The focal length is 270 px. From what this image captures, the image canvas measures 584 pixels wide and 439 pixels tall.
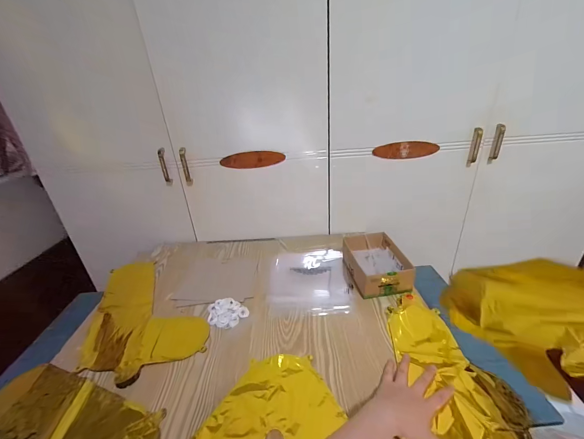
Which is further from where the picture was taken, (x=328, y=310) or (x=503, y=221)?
(x=503, y=221)

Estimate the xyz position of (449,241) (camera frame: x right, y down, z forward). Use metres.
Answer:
(0.565, 0.077, 0.957)

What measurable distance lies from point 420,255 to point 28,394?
1.096m

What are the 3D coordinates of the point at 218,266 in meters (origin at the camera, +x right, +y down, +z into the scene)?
(-0.220, 0.139, 0.800)

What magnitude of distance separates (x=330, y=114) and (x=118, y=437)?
0.828 metres

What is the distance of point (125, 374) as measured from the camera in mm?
495

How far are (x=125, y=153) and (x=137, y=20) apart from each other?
463 mm

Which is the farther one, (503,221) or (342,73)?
(503,221)

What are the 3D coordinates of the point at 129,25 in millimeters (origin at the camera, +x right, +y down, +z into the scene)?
(-405, -481, 663)

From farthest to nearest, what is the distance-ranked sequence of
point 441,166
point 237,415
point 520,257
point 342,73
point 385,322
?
point 520,257, point 441,166, point 342,73, point 385,322, point 237,415

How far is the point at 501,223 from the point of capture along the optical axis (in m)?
0.931

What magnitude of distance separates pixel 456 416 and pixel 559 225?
90.9 centimetres

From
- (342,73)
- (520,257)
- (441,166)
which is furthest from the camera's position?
(520,257)

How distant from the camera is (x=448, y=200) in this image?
913mm

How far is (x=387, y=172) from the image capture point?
903 millimetres

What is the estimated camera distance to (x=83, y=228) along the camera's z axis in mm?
866

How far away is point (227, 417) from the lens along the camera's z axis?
428 millimetres

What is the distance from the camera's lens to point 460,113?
79.7 cm

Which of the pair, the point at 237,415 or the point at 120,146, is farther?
the point at 120,146

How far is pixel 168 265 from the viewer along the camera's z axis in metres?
0.807

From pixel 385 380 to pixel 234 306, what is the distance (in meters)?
0.344

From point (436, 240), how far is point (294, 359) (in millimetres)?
720

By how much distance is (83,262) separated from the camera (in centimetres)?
98.0
